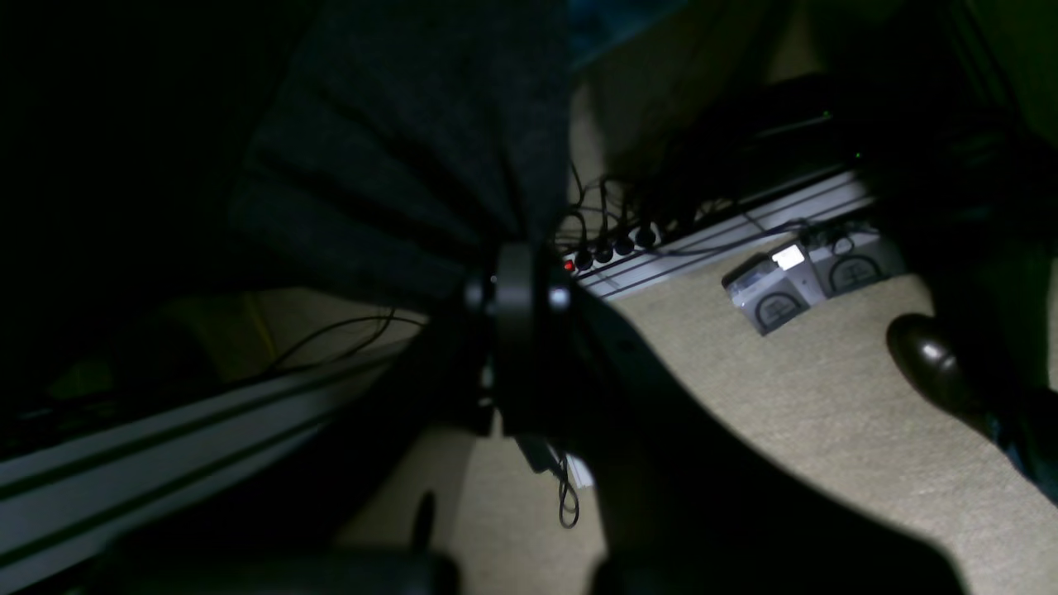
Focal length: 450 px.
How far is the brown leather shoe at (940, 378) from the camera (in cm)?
66.1
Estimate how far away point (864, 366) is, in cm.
77.3
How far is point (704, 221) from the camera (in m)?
0.81
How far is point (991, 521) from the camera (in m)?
0.73
